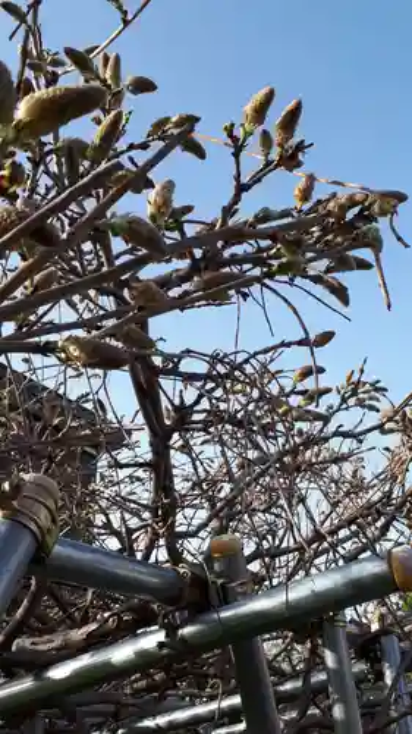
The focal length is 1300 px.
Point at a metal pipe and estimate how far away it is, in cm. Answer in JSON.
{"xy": [110, 573], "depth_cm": 168.5}
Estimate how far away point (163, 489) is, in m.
2.09
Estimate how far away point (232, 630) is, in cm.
175.7
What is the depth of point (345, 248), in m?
1.51
